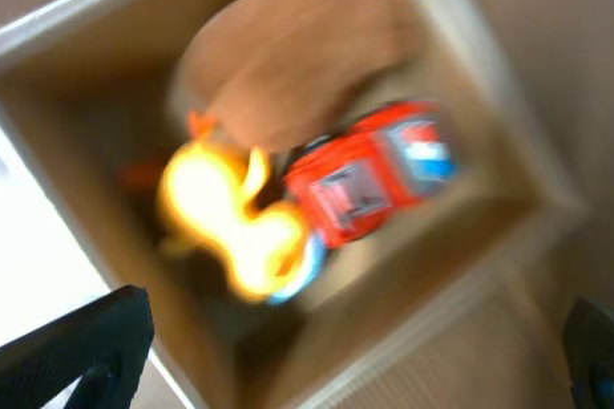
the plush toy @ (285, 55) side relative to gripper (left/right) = Left
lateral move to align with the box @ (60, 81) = Left 13.9 centimeters
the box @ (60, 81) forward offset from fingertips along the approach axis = 12.9 centimeters
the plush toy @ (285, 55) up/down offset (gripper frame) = Up 3.8 centimeters
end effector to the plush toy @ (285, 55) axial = 12.0 centimeters
